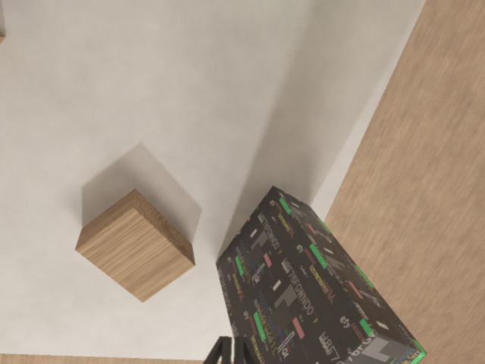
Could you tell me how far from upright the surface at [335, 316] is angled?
0°
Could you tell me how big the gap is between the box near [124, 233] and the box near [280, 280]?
3.9 centimeters
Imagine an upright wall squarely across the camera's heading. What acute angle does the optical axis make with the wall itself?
29°
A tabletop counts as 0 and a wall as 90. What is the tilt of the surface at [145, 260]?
0°
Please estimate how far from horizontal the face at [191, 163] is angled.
0°
